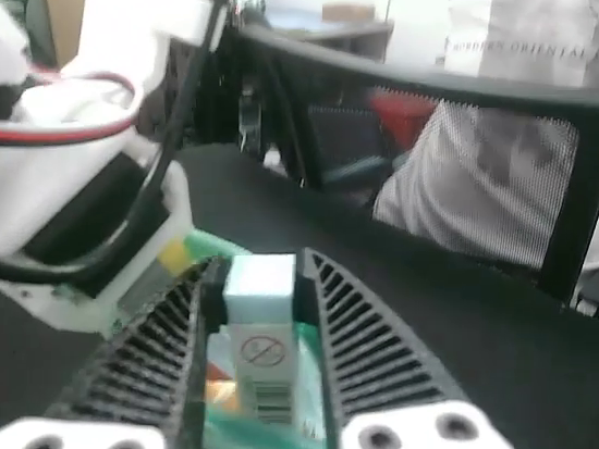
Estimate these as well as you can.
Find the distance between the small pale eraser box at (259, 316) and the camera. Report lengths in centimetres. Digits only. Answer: 12.6
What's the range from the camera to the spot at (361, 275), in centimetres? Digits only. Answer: 44.2
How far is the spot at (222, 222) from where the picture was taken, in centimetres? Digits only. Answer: 51.8
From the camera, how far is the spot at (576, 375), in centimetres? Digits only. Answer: 35.0
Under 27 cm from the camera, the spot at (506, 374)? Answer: No.
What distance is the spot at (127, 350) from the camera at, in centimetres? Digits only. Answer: 9.6
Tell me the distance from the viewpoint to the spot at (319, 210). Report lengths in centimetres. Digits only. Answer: 53.9
